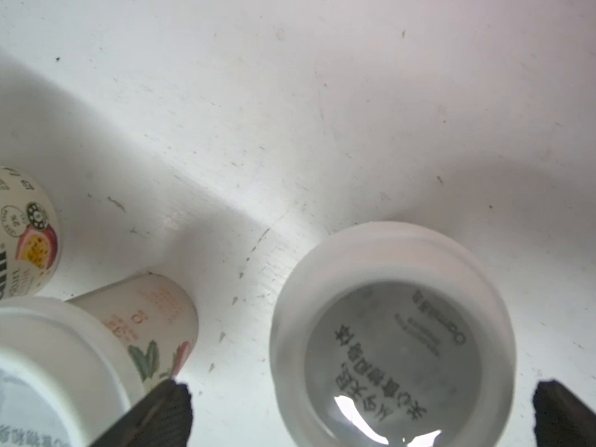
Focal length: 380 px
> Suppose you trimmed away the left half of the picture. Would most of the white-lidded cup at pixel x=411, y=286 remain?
yes
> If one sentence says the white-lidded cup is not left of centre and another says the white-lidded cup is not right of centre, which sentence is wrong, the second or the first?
the second
